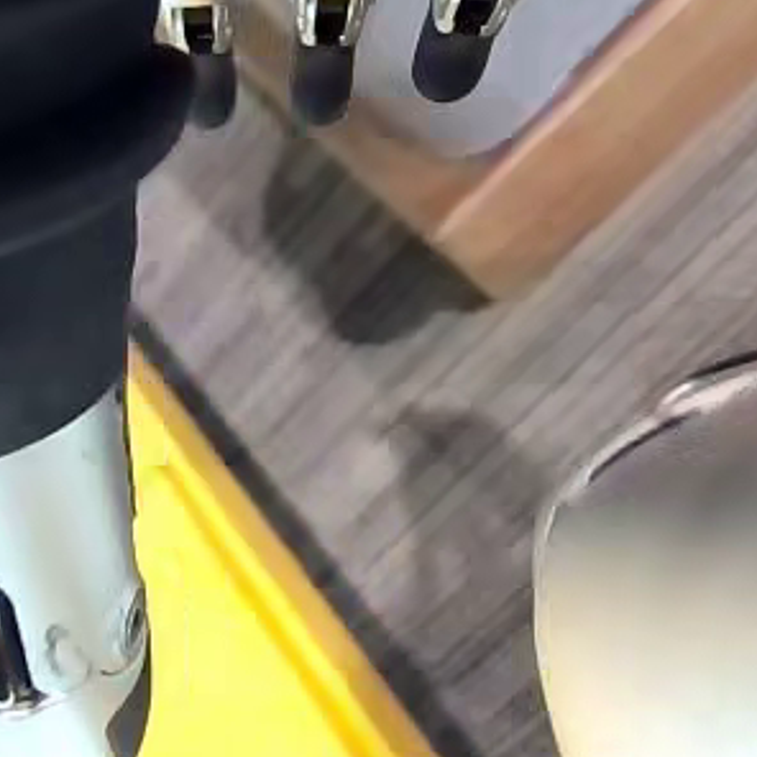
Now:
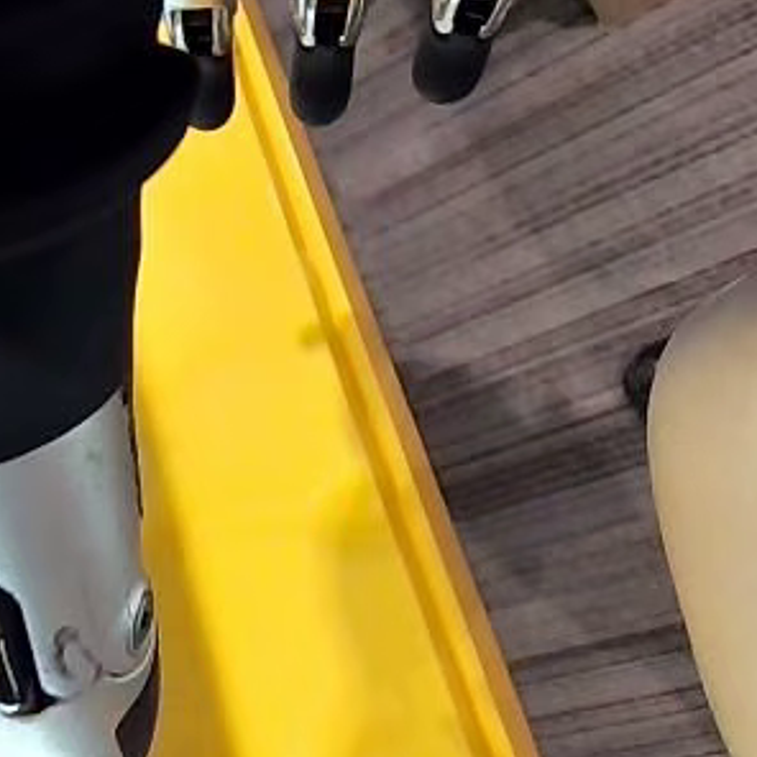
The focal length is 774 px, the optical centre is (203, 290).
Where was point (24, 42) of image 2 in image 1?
on the gripper
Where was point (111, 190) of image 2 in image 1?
on the gripper
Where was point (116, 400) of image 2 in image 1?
on the gripper
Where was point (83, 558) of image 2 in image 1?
on the gripper
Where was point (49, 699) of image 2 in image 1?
on the gripper
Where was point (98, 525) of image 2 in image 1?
on the gripper
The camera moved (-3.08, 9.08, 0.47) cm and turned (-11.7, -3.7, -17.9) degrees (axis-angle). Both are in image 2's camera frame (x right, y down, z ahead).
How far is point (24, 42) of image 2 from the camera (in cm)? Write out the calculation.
Match in image 1: it moves with the camera, so can't triangulate
Estimated depth ≈ 4.7 cm
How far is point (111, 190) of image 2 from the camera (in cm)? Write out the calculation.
Match in image 1: it moves with the camera, so can't triangulate
Estimated depth ≈ 5.4 cm
